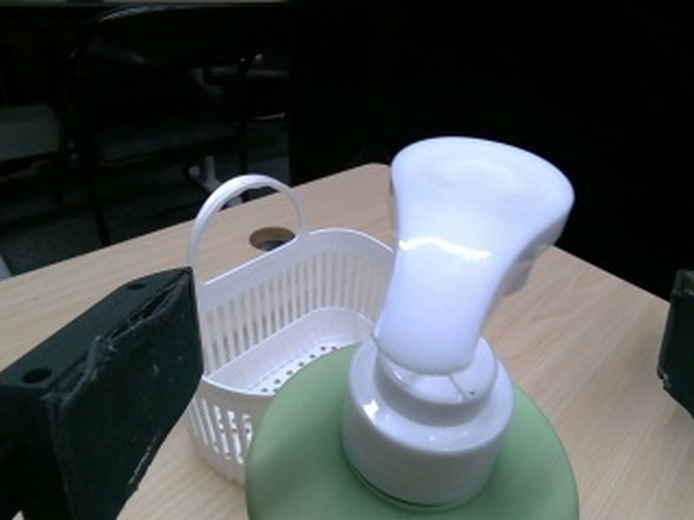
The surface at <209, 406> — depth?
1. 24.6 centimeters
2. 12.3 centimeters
1
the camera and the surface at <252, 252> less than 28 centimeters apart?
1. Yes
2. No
2
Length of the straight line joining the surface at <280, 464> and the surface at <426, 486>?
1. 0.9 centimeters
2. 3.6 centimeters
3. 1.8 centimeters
2
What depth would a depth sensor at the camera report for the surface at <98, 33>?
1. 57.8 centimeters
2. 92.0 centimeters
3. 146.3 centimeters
2
